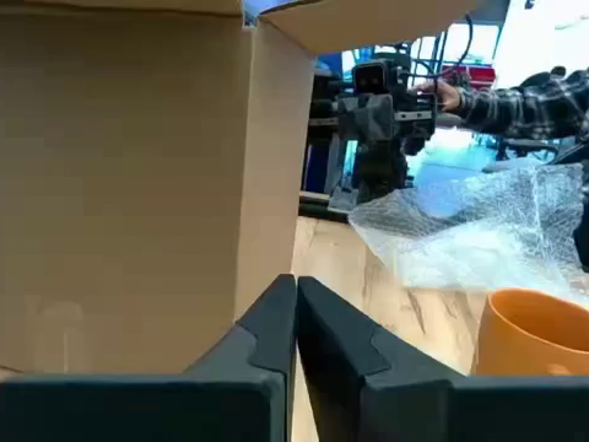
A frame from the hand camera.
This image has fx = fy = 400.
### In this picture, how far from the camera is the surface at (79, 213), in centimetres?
25.1

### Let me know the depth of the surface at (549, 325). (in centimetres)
32.7

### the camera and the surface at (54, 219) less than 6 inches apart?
No

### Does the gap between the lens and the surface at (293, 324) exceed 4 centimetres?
Yes

